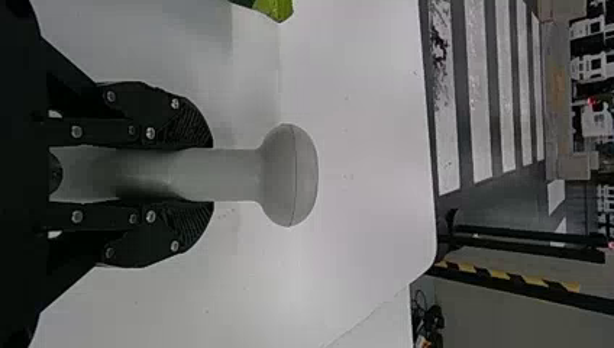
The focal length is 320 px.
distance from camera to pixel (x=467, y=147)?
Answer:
271.6 cm.
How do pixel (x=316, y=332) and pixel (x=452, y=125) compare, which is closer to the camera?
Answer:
Pixel (x=316, y=332) is closer to the camera.
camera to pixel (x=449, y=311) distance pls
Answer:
215.5 cm from the camera.
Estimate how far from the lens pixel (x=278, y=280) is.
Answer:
About 29.9 cm from the camera.
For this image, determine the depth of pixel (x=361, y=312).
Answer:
Looks like 39.1 cm.
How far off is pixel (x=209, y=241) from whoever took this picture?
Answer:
Roughly 25.0 cm.
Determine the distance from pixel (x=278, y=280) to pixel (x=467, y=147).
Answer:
Straight line: 280.0 cm.
